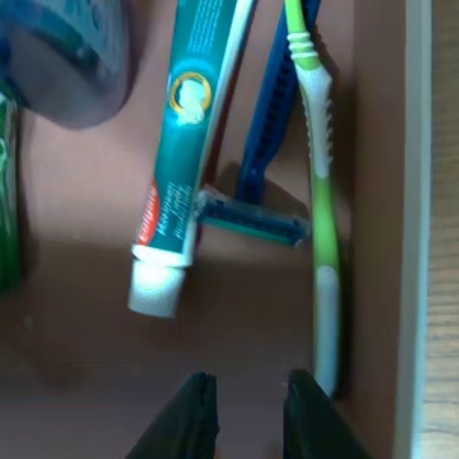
How wide does the cap measure? Report lengths in cm. Use a full sentence.
Answer:
In reality, the cap is 1.7 centimeters wide.
